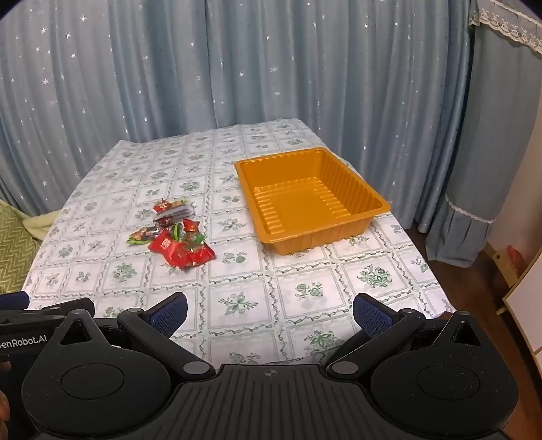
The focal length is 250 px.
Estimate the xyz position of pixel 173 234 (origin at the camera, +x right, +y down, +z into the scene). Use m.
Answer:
(-0.179, 0.000, 0.447)

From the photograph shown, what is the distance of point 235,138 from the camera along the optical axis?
82.1cm

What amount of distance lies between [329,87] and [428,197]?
918 millimetres

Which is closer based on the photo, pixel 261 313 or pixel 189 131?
pixel 261 313

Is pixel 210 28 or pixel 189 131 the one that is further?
pixel 189 131

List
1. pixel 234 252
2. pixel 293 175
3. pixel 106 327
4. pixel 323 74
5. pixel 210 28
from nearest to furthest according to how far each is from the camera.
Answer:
pixel 106 327 < pixel 234 252 < pixel 293 175 < pixel 210 28 < pixel 323 74

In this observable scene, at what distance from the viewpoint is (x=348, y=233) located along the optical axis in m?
0.41

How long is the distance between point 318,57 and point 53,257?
1.17 metres

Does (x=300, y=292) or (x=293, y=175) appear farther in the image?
(x=293, y=175)

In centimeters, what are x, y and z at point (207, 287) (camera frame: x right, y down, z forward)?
(-9.4, 7.9, 37.1)

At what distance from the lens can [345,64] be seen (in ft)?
2.92

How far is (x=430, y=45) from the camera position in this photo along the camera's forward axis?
2.585 ft

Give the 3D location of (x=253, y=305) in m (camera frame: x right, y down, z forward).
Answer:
(-0.022, 0.098, 0.343)

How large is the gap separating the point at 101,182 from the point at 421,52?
58.36 inches

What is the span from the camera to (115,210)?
1.823ft

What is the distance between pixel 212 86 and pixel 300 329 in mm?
933

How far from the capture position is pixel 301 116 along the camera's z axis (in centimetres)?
100.9

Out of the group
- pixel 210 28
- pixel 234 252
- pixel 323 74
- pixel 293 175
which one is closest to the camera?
pixel 234 252

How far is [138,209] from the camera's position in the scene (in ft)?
1.79

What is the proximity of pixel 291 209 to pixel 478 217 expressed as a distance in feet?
3.99

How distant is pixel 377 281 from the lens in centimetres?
35.3

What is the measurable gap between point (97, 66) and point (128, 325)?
113.8cm

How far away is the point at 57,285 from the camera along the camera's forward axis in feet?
1.23
